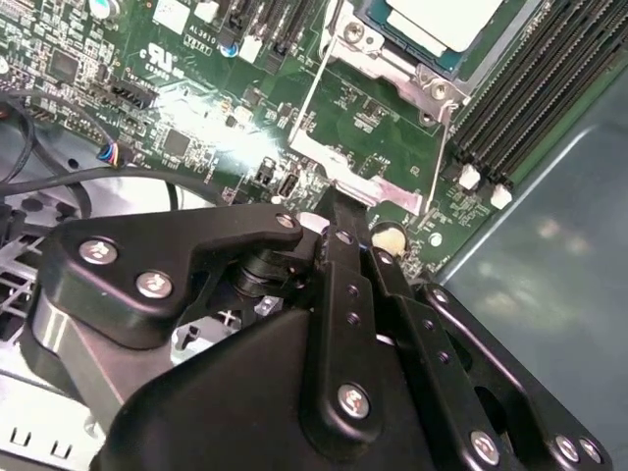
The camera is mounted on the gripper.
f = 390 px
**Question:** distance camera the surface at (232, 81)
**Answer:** 18.3 centimeters.

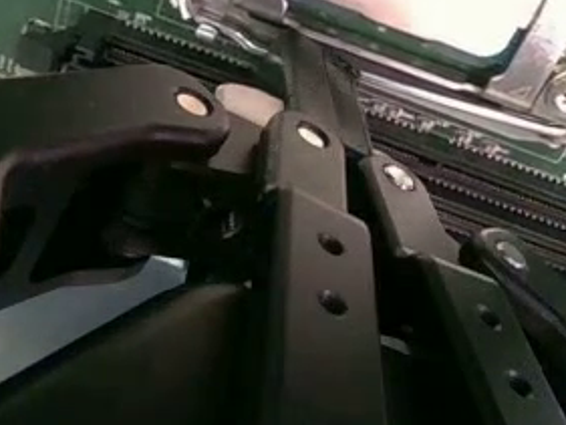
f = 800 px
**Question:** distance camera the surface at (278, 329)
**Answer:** 8.0 centimeters.

